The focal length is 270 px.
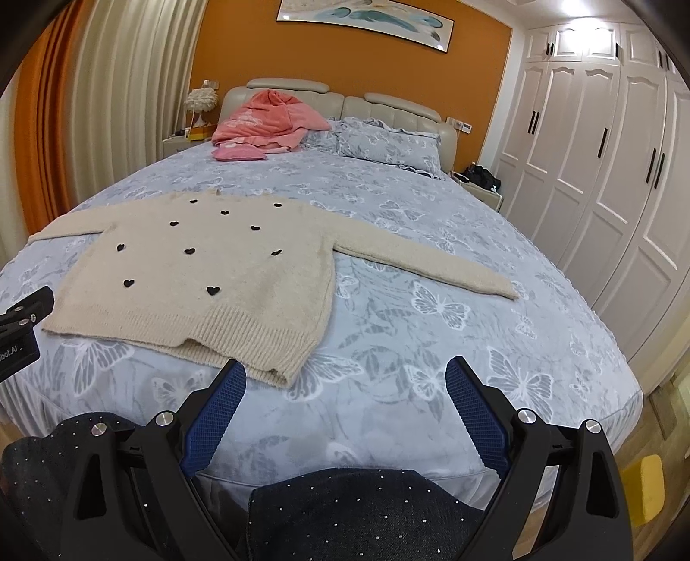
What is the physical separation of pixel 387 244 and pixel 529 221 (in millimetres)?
1721

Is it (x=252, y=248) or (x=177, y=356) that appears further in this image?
(x=252, y=248)

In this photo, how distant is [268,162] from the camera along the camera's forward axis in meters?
1.05

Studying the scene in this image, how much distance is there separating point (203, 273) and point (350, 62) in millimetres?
2165

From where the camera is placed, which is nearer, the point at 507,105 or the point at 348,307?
the point at 348,307

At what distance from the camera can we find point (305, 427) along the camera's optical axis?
243 mm

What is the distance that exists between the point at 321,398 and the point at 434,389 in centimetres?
14.1

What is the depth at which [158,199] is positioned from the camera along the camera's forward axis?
1.890 ft

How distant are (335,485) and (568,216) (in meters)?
1.88

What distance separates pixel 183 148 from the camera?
1.64 meters

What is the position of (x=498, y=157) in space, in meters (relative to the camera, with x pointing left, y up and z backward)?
(-1.438, 1.259, -2.019)

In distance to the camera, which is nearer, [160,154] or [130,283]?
[130,283]

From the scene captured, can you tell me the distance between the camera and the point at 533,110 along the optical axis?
56.16 inches

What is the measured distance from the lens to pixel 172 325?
0.29m

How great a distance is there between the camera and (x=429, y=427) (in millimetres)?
263

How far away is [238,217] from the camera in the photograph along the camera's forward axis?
555mm

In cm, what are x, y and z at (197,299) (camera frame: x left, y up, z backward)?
(21.3, -1.2, -34.1)

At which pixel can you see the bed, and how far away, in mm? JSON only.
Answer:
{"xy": [431, 345], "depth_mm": 372}
